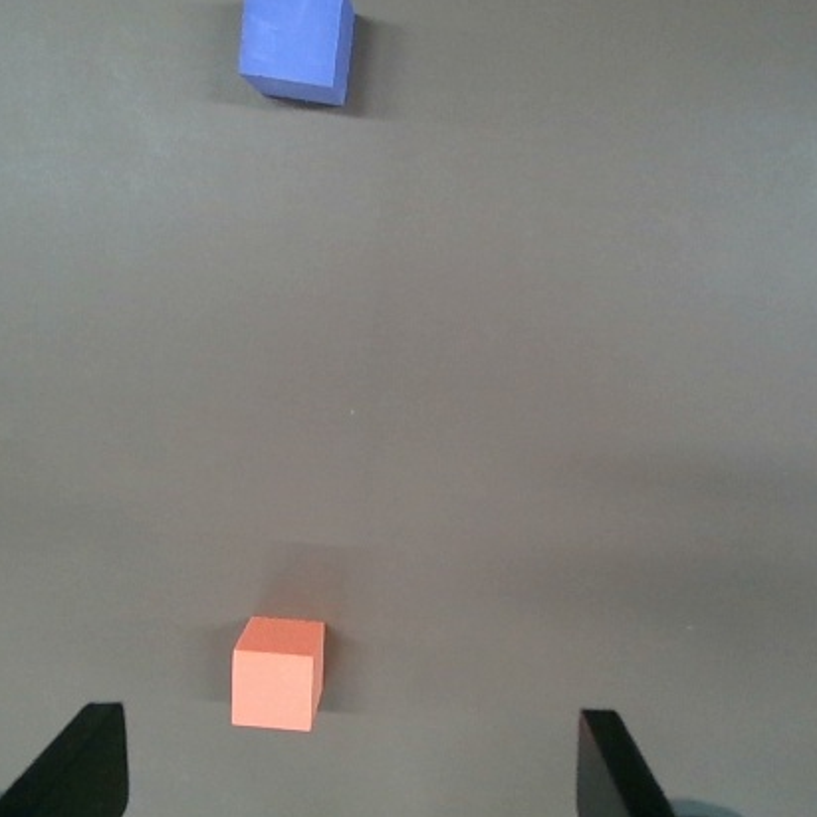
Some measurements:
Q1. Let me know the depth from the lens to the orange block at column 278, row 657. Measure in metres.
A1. 0.569

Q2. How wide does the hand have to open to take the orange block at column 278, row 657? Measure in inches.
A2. 2.7

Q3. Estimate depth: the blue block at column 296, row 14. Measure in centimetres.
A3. 46.1

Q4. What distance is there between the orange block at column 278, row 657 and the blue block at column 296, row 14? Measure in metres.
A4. 0.433

